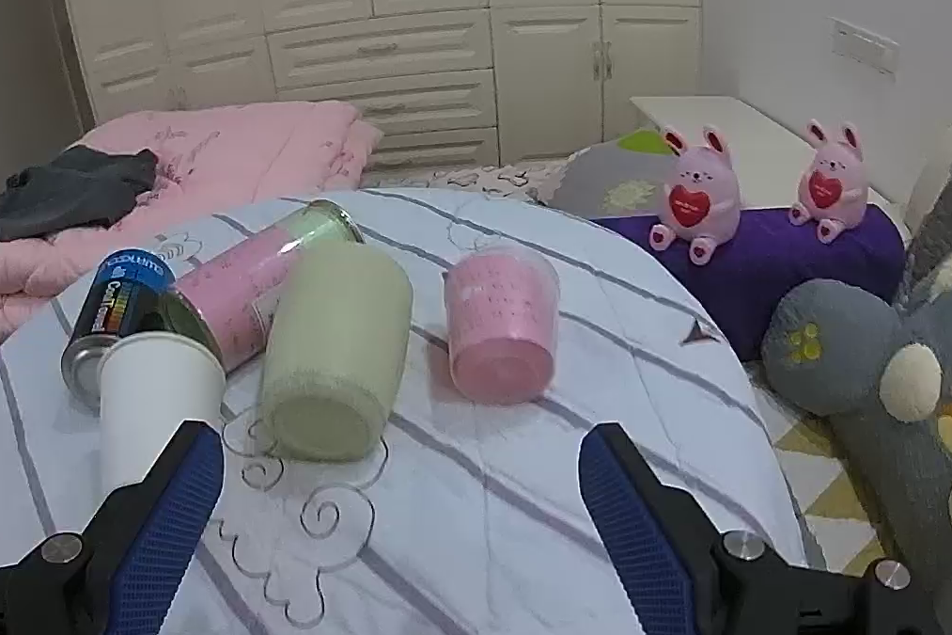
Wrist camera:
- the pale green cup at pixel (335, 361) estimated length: 119 millimeters
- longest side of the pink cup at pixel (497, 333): 91 millimeters
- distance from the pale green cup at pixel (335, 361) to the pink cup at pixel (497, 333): 81 millimeters
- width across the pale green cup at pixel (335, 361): 70 millimeters
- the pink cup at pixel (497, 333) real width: 59 millimeters
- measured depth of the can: 323 millimeters
